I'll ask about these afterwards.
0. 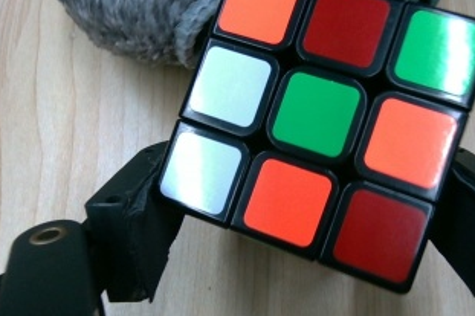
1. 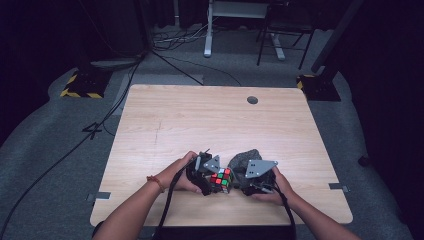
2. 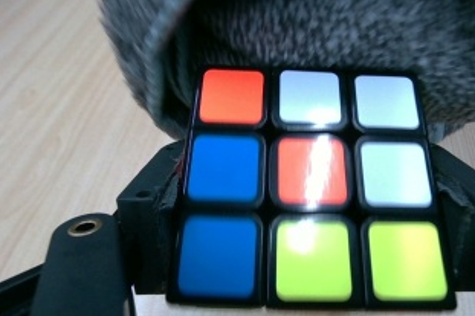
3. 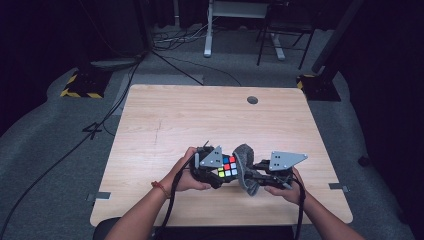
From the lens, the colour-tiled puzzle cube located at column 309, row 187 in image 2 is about 77 mm away.
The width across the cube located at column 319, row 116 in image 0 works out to 16 mm.
